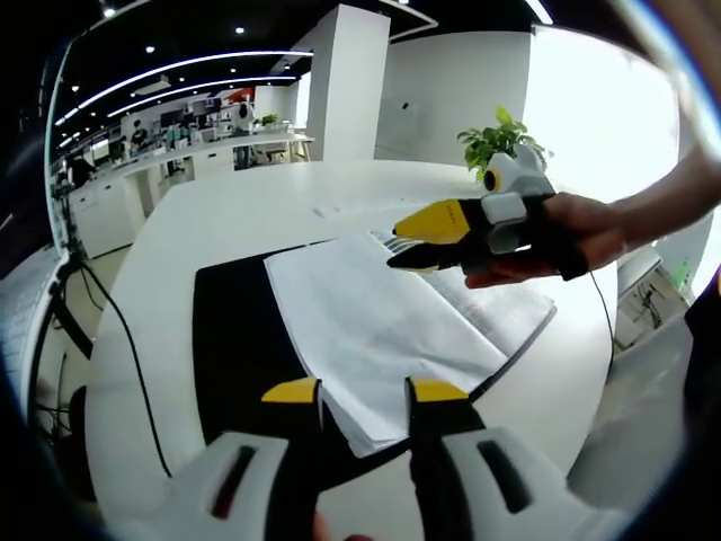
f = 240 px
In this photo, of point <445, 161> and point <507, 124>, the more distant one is point <445, 161>.
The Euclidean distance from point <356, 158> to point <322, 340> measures 3022mm.
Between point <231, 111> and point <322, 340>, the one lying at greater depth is point <231, 111>.
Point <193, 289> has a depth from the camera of 268mm.
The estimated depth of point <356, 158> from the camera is 2841mm.
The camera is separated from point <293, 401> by 82mm.
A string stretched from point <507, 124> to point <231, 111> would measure 4487mm.
